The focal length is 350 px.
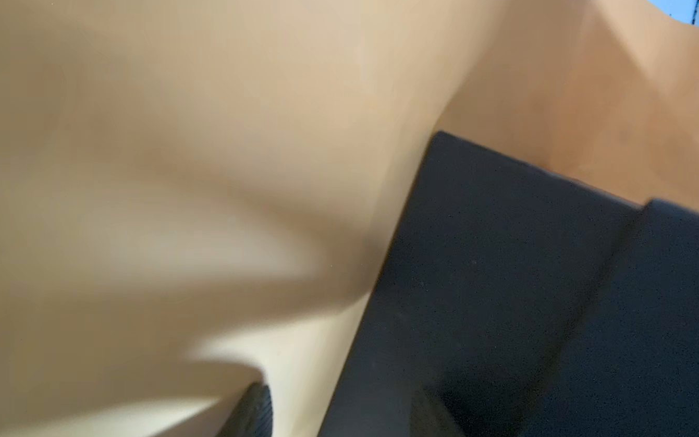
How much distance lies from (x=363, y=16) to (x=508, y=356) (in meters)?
0.074

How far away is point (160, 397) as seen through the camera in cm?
7.1

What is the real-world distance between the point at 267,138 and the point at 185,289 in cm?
3.0

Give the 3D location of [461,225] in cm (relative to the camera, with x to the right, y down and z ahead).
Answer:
(2.8, 0.1, 9.0)

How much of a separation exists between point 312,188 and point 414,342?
51 mm

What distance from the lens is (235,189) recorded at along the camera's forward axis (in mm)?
63

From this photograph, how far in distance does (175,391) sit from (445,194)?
0.076 meters

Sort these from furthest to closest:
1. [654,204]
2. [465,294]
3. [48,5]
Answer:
1. [465,294]
2. [654,204]
3. [48,5]

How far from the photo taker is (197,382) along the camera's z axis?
76 millimetres

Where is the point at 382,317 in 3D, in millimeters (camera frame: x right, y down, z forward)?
(10, 28, 106)

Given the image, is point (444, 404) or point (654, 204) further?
point (444, 404)

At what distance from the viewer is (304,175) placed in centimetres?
7.2

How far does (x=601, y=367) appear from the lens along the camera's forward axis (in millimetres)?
68

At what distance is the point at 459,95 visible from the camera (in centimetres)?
9.5

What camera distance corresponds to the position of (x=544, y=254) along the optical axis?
7.6cm

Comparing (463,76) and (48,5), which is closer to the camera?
(48,5)

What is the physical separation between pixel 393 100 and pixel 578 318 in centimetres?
5.7

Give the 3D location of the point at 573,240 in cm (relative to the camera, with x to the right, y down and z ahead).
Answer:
(4.6, 0.4, 7.3)

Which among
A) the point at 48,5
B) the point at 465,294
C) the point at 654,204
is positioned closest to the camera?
the point at 48,5

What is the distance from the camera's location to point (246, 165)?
0.063 m

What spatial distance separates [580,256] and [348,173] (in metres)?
0.051

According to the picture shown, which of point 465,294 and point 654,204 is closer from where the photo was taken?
point 654,204

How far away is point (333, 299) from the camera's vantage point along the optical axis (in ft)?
0.320
